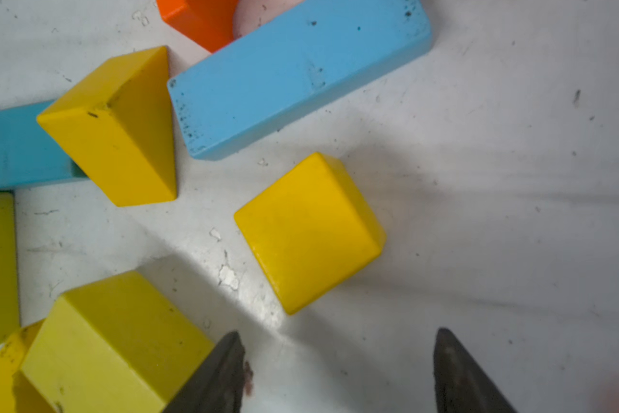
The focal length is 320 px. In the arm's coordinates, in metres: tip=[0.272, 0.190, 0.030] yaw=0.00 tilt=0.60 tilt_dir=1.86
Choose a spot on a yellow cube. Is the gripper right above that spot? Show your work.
Yellow cube: at (309, 232)
Where the gripper would land: (345, 329)
Offset right in the picture: about -0.004 m
Offset up in the picture: about 0.033 m
Picture right, in the arm's axes = (cos(yaw), sin(yaw)) = (cos(0.00), sin(0.00)) = (1.000, 0.000)
Picture up, in the arm's axes = (-sin(yaw), cos(yaw)) = (0.000, 1.000)
Move = offset right * picture right + offset up * picture up = -0.004 * (1.000, 0.000) + 0.033 * (0.000, 1.000) = (-0.004, 0.033) m
New position = tip + move = (0.272, 0.190) + (-0.004, 0.033) = (0.268, 0.223) m
Length of the move = sqrt((-0.004)^2 + 0.033^2) = 0.033 m
Lined up (within 0.02 m)? 0.033 >= 0.02, so no
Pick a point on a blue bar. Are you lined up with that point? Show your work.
Blue bar: at (302, 52)
Where the gripper would land: (345, 329)
Offset right in the picture: about -0.011 m
Offset up in the picture: about 0.084 m
Picture right, in the arm's axes = (cos(yaw), sin(yaw)) = (cos(0.00), sin(0.00)) = (1.000, 0.000)
Picture up, in the arm's axes = (-sin(yaw), cos(yaw)) = (0.000, 1.000)
Move = offset right * picture right + offset up * picture up = -0.011 * (1.000, 0.000) + 0.084 * (0.000, 1.000) = (-0.011, 0.084) m
New position = tip + move = (0.272, 0.190) + (-0.011, 0.084) = (0.261, 0.274) m
Length of the move = sqrt((-0.011)^2 + 0.084^2) = 0.085 m
Lined up (within 0.02 m)? 0.085 >= 0.02, so no
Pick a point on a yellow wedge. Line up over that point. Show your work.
Yellow wedge: at (117, 128)
Where the gripper would land: (345, 329)
Offset right in the picture: about -0.070 m
Offset up in the picture: about 0.062 m
Picture right, in the arm's axes = (cos(yaw), sin(yaw)) = (cos(0.00), sin(0.00)) = (1.000, 0.000)
Picture up, in the arm's axes = (-sin(yaw), cos(yaw)) = (0.000, 1.000)
Move = offset right * picture right + offset up * picture up = -0.070 * (1.000, 0.000) + 0.062 * (0.000, 1.000) = (-0.070, 0.062) m
New position = tip + move = (0.272, 0.190) + (-0.070, 0.062) = (0.202, 0.252) m
Length of the move = sqrt((-0.070)^2 + 0.062^2) = 0.094 m
Lined up to begin with (within 0.02 m)? 0.094 >= 0.02, so no
